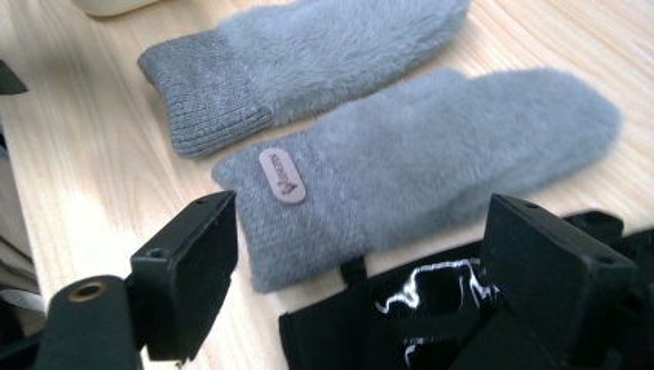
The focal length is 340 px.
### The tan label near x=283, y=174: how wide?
1.6 centimeters

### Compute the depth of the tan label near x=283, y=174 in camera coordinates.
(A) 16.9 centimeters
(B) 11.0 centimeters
(A) 16.9 centimeters

